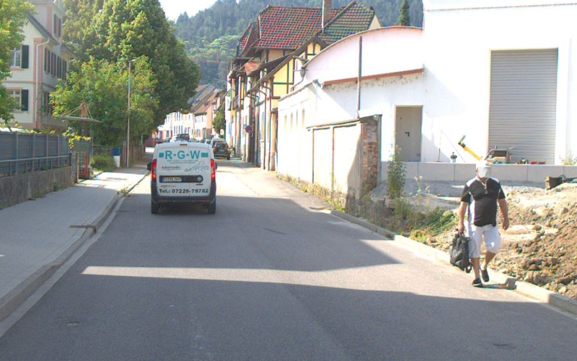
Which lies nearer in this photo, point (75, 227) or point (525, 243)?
point (525, 243)

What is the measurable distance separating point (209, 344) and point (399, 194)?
44.9 ft

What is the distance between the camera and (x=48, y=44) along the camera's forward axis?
2581 inches

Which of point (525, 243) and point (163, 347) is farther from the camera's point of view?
point (525, 243)

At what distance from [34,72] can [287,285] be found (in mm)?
58207

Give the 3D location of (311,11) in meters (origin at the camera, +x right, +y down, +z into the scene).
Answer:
(1.62, -11.69, 63.47)

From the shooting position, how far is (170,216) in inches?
889

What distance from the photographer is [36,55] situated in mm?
65351

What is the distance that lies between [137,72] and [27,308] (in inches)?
2222

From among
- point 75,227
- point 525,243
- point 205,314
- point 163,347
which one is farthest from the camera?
point 75,227

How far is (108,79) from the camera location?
182 feet

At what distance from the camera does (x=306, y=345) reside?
7.64 m

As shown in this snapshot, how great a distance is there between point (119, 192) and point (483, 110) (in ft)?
44.2

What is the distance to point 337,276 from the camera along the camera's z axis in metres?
12.6

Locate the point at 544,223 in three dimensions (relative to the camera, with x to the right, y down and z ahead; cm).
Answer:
(513, 82, 1798)

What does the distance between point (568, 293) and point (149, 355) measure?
6.27 meters

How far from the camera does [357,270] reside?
13.4 meters

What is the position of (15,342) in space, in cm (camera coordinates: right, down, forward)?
(-242, 138, 761)

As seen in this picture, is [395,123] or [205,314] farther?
[395,123]

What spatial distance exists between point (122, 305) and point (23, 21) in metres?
51.4

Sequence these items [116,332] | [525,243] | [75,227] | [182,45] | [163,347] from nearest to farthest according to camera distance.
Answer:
1. [163,347]
2. [116,332]
3. [525,243]
4. [75,227]
5. [182,45]

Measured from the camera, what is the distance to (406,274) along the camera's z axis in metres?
13.2

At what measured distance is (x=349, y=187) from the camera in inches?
1015
